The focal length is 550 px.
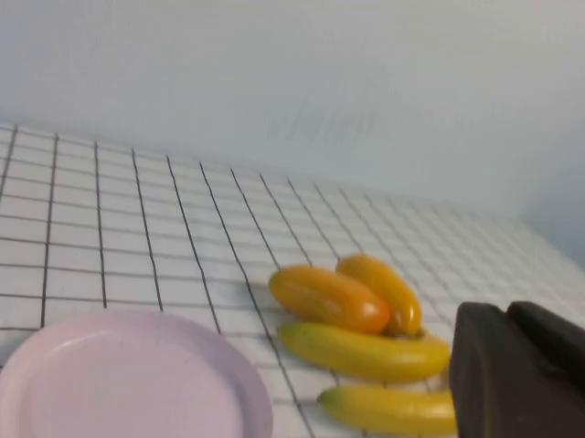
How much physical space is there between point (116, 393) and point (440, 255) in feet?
1.752

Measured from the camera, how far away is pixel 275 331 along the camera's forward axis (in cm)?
52.0

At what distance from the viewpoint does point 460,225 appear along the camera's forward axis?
3.069ft

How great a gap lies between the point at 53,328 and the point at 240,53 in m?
0.459

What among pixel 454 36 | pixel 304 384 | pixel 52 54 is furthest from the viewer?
pixel 454 36

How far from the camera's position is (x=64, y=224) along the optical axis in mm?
559

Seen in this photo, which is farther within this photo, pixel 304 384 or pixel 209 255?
pixel 209 255

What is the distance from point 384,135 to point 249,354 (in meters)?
0.512

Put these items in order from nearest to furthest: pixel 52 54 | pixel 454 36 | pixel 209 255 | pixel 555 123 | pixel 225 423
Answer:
pixel 225 423 < pixel 209 255 < pixel 52 54 < pixel 454 36 < pixel 555 123

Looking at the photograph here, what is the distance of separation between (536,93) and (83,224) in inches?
28.90

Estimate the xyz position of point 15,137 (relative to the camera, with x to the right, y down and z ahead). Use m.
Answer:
(-0.336, -0.110, 0.685)

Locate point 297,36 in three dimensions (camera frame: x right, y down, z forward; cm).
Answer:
(1.1, -25.5, 74.1)

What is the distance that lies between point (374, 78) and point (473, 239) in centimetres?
30.8

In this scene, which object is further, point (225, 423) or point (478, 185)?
point (478, 185)

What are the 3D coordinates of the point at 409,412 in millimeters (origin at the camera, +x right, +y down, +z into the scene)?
(93, 144, 427)

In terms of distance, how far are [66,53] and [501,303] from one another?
0.631m

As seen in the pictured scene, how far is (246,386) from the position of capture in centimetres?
43.8

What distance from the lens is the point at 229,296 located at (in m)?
0.544

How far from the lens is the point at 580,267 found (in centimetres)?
95.5

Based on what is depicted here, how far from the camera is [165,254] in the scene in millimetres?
571

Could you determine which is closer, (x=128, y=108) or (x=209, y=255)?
(x=209, y=255)

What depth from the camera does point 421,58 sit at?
81.6 centimetres

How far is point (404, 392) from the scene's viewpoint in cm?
44.5
